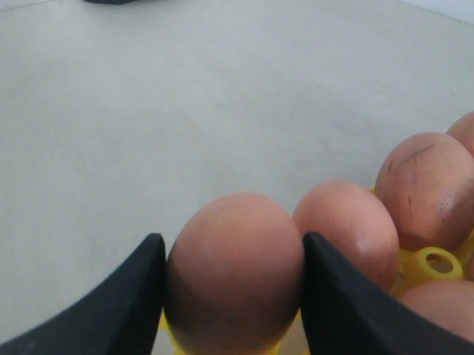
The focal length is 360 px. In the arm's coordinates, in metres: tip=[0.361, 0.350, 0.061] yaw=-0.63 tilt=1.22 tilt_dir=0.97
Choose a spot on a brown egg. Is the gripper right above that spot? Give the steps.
Brown egg: pixel (233, 281)
Spot straight below the gripper: (234, 259)
Error right in the picture ≈ 0.001 m
Error up in the picture ≈ -0.019 m
Picture right, in the arm's axes = (cos(yaw), sin(yaw)) = (cos(-0.63), sin(-0.63)) = (0.808, -0.589)
Picture up, in the arm's axes = (-sin(yaw), cos(yaw)) = (0.589, 0.808)
Move = error right × picture right + error up × picture up = 0.001 × (0.808, -0.589) + (-0.019) × (0.589, 0.808) = (-0.010, -0.016) m
Target = tip + move = (0.361, 0.350) + (-0.010, -0.016) = (0.351, 0.334) m
Distance to move = √((-0.010)² + (-0.016)²) = 0.019 m
Lined up (within 0.02 m)? 0.019 < 0.02, so yes
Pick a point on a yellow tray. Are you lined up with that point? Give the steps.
Yellow tray: pixel (437, 260)
Spot straight below the gripper: (234, 259)
Error right in the picture ≈ 0.078 m
Error up in the picture ≈ 0.014 m
Picture right, in the arm's axes = (cos(yaw), sin(yaw)) = (cos(-0.63), sin(-0.63)) = (0.808, -0.589)
Picture up, in the arm's axes = (-sin(yaw), cos(yaw)) = (0.589, 0.808)
Move = error right × picture right + error up × picture up = 0.078 × (0.808, -0.589) + 0.014 × (0.589, 0.808) = (0.071, -0.035) m
Target = tip + move = (0.361, 0.350) + (0.071, -0.035) = (0.432, 0.315) m
Distance to move = √(0.071² + (-0.035)²) = 0.079 m
Lined up (within 0.02 m)? 0.079 ≥ 0.02, so no
